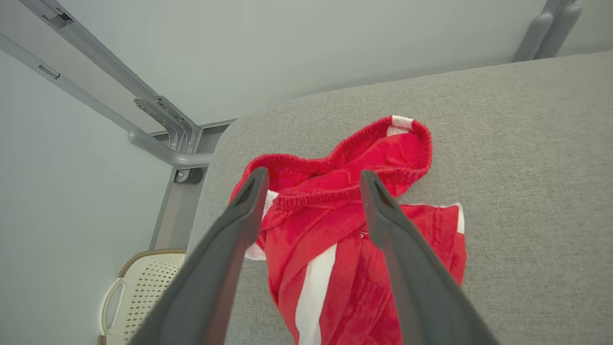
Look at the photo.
Q1. i need the depth for the white woven basket at pixel <138, 287>
Answer in inches. Answer in JSON.
A1. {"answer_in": 19.7}

Q2. Which is nearer to us in this shot, pixel <399, 145> or the shorts at pixel <345, 230>? Answer in JSON.
A2. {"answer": "shorts at pixel <345, 230>"}

Q3. What distance is pixel <373, 179> from the camera at (inches)? Answer in JSON.
A3. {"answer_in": 3.9}

Q4. Check if pixel <376, 149> is closer to camera than pixel <315, 276>. Answer in JSON.
A4. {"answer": false}

Q5. Could you estimate how far pixel <346, 154> is from the camera (inches)? Answer in JSON.
A5. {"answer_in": 8.8}

